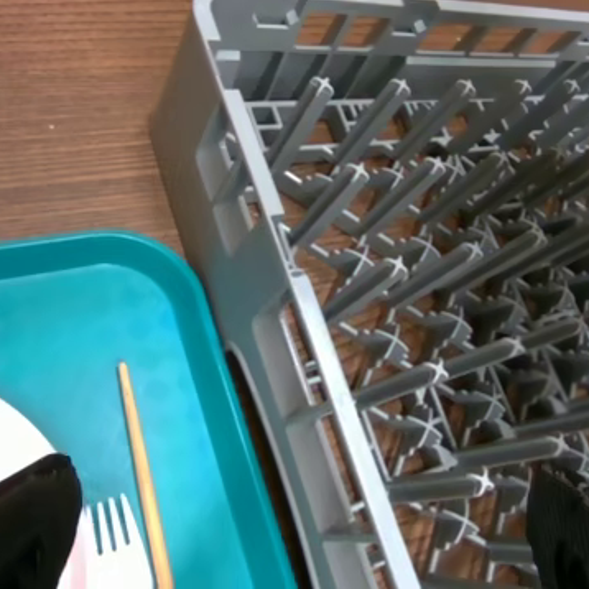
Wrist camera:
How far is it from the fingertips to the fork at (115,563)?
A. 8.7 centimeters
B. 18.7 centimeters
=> B. 18.7 centimeters
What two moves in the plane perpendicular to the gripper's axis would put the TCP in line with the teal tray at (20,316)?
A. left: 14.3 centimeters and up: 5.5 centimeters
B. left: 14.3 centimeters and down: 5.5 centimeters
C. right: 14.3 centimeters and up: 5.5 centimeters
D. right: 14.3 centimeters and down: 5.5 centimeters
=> B. left: 14.3 centimeters and down: 5.5 centimeters
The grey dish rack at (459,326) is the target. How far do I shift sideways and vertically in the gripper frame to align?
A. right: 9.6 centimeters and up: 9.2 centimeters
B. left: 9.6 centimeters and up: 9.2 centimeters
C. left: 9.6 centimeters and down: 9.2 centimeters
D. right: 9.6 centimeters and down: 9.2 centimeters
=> D. right: 9.6 centimeters and down: 9.2 centimeters
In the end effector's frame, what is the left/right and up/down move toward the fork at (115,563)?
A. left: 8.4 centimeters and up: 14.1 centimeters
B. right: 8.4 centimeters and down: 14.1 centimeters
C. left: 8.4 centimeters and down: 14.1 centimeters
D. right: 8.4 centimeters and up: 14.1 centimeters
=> C. left: 8.4 centimeters and down: 14.1 centimeters
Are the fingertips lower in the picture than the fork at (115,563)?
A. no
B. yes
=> A. no
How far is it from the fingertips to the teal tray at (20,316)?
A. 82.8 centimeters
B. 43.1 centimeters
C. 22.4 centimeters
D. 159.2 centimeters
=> C. 22.4 centimeters
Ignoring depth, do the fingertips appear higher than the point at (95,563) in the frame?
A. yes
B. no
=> A. yes
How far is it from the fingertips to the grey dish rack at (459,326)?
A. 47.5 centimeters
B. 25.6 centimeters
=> B. 25.6 centimeters
